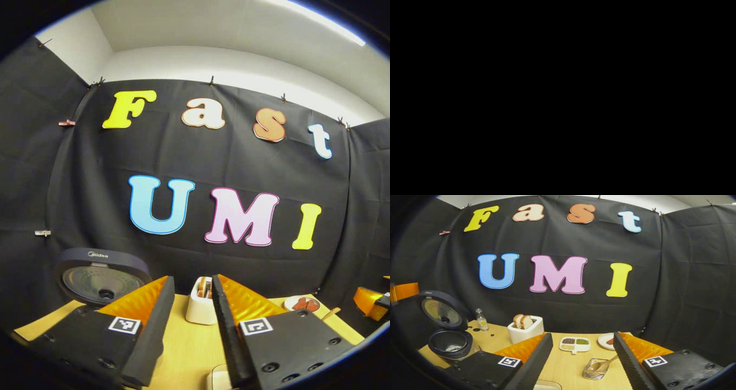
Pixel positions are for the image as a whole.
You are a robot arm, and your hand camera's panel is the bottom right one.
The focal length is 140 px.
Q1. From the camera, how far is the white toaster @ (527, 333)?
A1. 0.574 metres

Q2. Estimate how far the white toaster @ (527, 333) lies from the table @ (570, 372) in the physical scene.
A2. 0.281 metres

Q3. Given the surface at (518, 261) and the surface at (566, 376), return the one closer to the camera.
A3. the surface at (566, 376)

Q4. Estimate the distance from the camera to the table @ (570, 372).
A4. 0.473 metres

